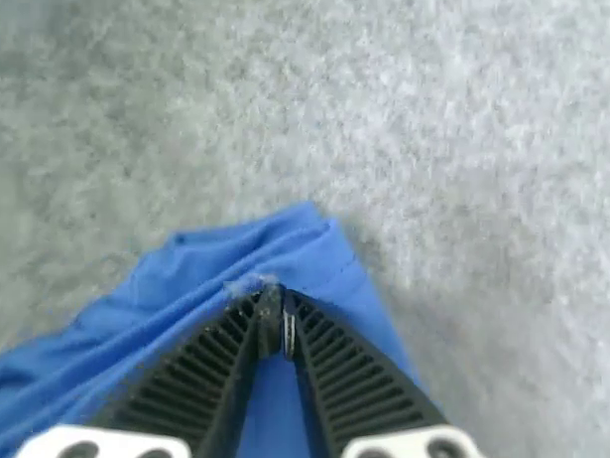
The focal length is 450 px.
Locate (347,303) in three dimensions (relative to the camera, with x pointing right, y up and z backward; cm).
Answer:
(1.3, -2.3, -13.5)

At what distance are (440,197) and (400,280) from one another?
0.033 meters

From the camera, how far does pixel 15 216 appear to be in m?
0.132

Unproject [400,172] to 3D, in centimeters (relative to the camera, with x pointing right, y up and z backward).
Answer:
(3.3, 1.9, -15.3)

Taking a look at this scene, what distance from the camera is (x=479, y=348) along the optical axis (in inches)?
6.27

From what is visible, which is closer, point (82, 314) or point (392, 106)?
point (82, 314)

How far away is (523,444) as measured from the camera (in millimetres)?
163

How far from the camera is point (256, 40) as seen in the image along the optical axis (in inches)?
5.64

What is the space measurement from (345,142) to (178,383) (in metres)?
0.093

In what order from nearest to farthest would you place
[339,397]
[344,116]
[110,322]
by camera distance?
[339,397] → [110,322] → [344,116]

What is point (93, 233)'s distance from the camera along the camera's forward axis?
0.136 meters

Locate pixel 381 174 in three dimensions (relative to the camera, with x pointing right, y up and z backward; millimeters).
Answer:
(26, 19, -152)

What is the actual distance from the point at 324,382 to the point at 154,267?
0.210 ft

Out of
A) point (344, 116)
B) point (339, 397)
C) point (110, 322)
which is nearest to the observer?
point (339, 397)

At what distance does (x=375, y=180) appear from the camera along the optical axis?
151mm

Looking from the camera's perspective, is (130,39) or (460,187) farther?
(460,187)

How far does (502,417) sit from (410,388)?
94 mm

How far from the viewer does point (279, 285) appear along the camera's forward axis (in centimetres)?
13.1

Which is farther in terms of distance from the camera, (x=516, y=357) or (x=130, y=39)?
(x=516, y=357)

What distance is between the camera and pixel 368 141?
0.495 ft

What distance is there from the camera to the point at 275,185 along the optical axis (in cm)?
14.5

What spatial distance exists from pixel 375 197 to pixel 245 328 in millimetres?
64

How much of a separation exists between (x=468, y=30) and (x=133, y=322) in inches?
5.78
